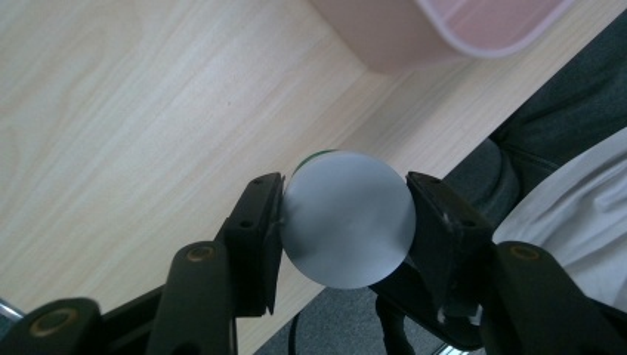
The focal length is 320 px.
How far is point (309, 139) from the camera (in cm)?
24.9
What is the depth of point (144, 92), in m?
0.226
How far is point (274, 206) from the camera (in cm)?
9.0
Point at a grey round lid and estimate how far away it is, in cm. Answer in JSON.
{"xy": [346, 209], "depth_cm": 9.2}
